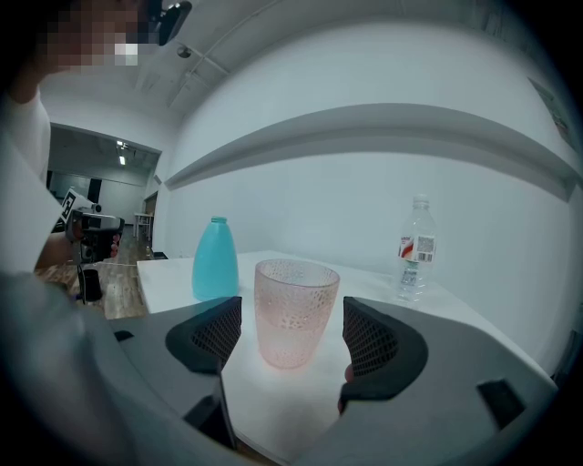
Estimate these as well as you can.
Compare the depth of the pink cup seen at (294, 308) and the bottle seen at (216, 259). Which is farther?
bottle

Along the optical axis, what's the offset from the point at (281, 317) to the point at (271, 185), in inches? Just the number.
30.7

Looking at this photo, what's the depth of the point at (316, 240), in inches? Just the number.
27.6

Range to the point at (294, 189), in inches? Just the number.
30.9

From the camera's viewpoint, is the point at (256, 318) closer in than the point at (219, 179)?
yes

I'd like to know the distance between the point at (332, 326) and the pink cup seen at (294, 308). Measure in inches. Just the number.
5.5

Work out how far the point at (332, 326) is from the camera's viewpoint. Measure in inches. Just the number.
7.0

